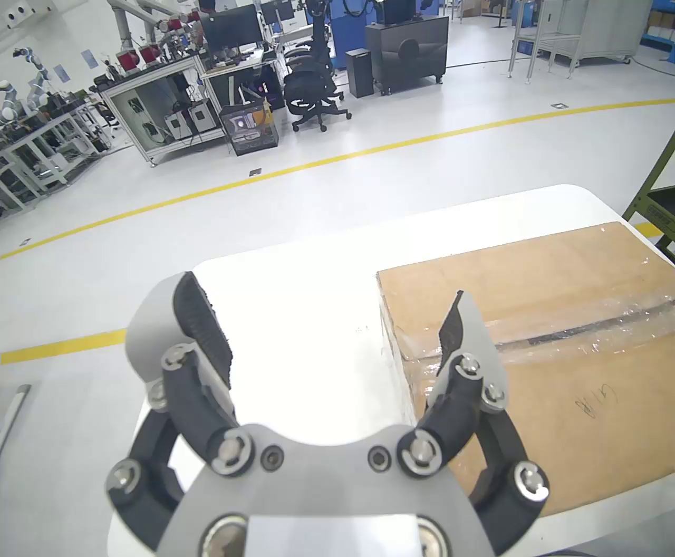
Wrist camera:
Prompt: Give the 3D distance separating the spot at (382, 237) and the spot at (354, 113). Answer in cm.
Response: 284.7 cm

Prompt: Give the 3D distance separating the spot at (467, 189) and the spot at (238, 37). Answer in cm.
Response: 289.6 cm

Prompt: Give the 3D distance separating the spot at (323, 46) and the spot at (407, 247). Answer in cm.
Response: 311.0 cm

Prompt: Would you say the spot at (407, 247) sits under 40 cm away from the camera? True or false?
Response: false

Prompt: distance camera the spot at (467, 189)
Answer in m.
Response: 1.597 m

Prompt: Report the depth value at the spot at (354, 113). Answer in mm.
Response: 2796 mm

